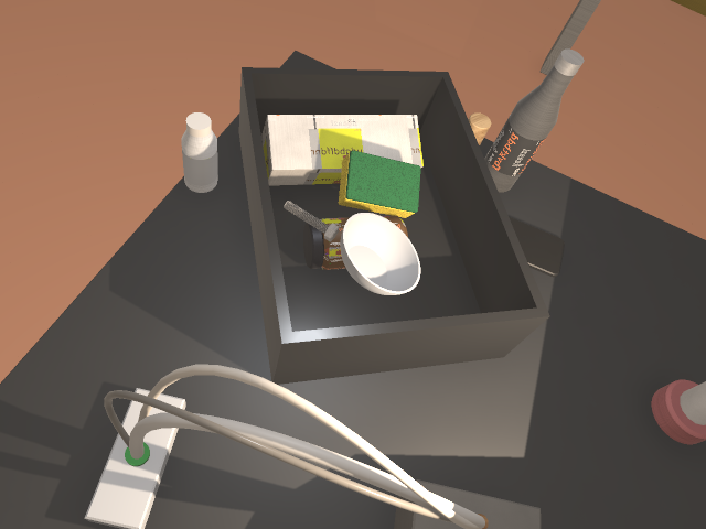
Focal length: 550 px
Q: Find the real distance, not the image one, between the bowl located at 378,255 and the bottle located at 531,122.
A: 0.284 metres
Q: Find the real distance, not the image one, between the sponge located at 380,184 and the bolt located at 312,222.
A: 0.102 metres
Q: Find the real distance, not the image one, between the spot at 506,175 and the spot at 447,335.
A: 0.341 metres
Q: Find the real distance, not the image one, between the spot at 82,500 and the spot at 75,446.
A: 0.054 metres
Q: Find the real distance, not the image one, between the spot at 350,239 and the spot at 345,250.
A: 0.057 metres
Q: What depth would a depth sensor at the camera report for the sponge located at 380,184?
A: 0.702 metres
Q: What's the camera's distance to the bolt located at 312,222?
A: 0.670 metres
